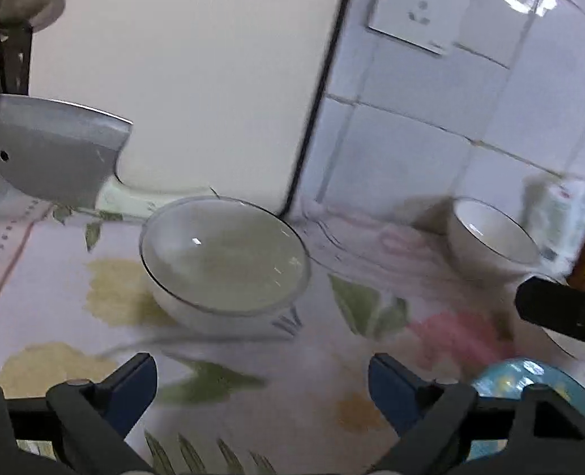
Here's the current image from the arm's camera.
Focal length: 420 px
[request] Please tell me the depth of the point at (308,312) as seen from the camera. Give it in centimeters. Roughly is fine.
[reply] Roughly 35cm.
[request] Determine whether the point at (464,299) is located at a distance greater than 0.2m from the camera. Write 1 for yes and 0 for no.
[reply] 1
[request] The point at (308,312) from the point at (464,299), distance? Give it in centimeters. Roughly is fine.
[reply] Around 19cm, point to point.
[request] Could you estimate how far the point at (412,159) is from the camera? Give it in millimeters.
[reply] Depth: 456mm.
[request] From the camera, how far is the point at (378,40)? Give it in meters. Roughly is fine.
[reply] It's about 0.37m away.
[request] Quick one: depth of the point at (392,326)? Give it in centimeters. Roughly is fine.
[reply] Roughly 36cm from the viewpoint.
